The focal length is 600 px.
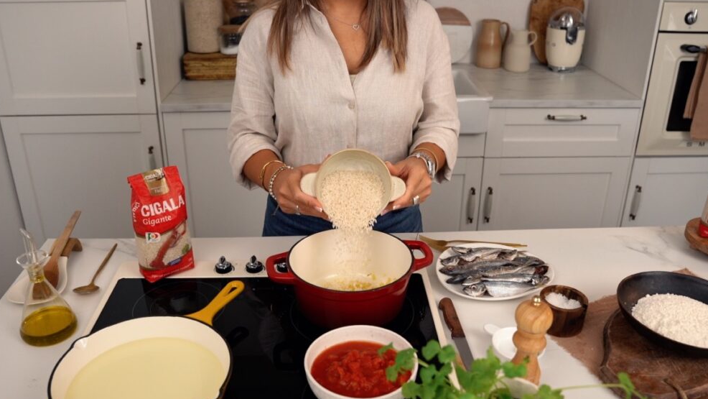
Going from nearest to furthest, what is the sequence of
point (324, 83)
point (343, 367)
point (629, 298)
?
point (343, 367) → point (629, 298) → point (324, 83)

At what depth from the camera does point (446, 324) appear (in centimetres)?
106

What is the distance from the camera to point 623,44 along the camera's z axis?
8.20 ft

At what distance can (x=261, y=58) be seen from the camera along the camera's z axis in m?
1.39

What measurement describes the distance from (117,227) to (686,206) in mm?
2436

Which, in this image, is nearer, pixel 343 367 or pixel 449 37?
pixel 343 367

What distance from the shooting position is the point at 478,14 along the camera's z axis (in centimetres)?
283

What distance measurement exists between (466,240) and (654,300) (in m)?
0.43

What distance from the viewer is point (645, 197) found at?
255 cm

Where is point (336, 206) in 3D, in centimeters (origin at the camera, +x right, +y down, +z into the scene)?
(-3, 1, 113)

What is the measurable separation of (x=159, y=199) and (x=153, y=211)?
0.08 feet

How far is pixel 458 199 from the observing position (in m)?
2.50

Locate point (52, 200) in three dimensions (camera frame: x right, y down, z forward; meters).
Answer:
(-1.22, 0.00, 2.42)

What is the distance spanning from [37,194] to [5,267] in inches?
14.0

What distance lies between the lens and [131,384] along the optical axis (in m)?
0.87

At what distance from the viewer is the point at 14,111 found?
225 centimetres

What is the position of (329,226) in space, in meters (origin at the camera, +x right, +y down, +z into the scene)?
(-0.06, 0.06, 1.46)

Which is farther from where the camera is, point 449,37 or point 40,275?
point 449,37

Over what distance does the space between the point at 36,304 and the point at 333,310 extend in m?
0.51

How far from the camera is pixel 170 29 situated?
2411mm

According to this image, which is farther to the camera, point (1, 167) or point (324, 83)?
point (1, 167)

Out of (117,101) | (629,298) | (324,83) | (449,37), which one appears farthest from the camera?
(449,37)

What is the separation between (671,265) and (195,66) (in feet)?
6.44
